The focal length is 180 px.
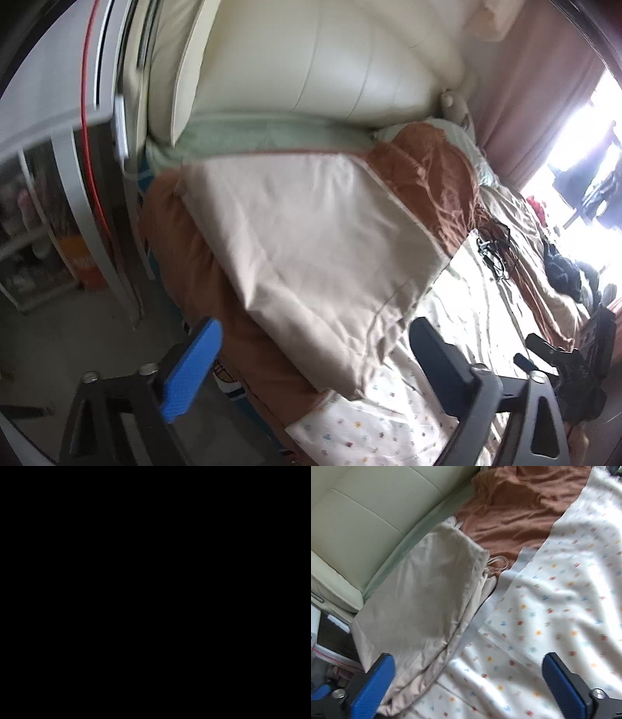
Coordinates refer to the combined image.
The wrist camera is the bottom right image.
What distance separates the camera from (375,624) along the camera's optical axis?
0.377 meters

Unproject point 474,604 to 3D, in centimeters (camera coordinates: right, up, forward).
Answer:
(1.2, -1.9, 29.4)

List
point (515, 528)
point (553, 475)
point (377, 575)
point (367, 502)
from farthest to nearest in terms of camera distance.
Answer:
1. point (377, 575)
2. point (367, 502)
3. point (553, 475)
4. point (515, 528)

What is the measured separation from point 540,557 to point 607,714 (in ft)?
0.903

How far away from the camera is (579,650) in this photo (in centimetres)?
17.1

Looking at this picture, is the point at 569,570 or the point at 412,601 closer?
the point at 569,570

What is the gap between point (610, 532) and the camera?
0.232m

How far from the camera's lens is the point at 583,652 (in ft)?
0.548

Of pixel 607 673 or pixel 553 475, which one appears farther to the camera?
pixel 553 475

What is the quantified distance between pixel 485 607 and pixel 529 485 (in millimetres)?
383

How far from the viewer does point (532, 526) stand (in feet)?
1.113

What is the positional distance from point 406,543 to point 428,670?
553 mm

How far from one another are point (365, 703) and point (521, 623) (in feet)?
0.682

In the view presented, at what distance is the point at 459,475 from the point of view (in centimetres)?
72.6

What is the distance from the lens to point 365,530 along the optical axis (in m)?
0.570

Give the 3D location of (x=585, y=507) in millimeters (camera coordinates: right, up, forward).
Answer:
(241, 178, 291)

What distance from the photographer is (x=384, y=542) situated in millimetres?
635
